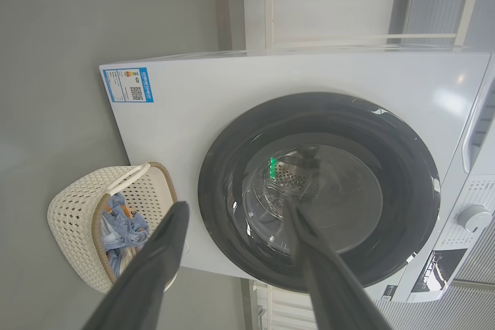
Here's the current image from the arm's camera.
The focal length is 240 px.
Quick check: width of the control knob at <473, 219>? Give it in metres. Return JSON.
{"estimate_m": 0.051}
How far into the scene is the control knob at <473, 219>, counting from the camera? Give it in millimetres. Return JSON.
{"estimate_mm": 433}
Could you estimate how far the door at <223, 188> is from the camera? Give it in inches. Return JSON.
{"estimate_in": 19.9}
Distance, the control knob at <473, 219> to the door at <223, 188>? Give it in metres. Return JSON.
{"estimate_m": 0.482}
